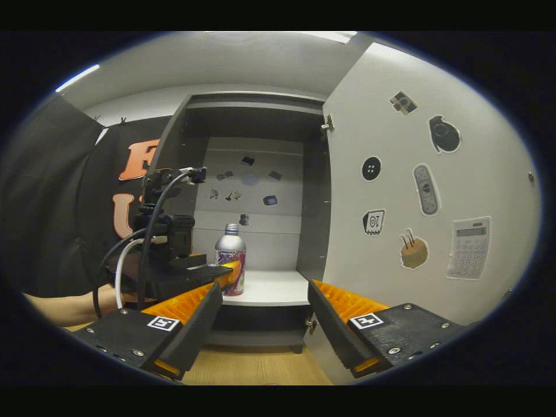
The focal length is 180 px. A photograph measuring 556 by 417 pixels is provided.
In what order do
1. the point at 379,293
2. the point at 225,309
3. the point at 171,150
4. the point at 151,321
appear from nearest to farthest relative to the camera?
the point at 151,321 → the point at 379,293 → the point at 171,150 → the point at 225,309

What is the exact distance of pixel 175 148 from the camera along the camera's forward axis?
1.165 ft

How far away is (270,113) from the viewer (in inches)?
16.46

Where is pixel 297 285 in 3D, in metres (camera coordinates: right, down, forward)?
(0.062, 0.250, 0.458)

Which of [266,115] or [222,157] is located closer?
[266,115]

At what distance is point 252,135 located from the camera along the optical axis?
0.618 metres

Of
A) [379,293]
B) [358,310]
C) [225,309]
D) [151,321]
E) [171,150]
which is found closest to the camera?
[151,321]

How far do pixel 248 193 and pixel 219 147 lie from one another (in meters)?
0.252

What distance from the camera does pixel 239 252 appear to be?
1.189 feet

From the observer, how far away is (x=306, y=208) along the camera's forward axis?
61.5 cm

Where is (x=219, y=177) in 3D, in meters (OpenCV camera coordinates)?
(-0.220, -0.137, 0.635)

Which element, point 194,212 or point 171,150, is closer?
point 171,150

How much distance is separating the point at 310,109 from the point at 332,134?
0.119 meters

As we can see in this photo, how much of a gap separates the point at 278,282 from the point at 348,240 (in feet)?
0.955

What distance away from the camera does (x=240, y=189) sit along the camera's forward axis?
2.125 ft

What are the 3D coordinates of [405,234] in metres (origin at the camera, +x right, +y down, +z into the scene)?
(0.155, 0.030, 0.162)

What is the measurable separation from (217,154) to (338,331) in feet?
2.330

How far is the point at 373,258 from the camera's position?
21.6cm

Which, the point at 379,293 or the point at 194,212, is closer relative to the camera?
the point at 379,293

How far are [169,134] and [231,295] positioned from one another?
1.482 ft

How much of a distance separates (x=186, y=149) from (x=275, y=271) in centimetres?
56.0

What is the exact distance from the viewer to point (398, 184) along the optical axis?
0.593 feet

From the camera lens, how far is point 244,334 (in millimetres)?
394
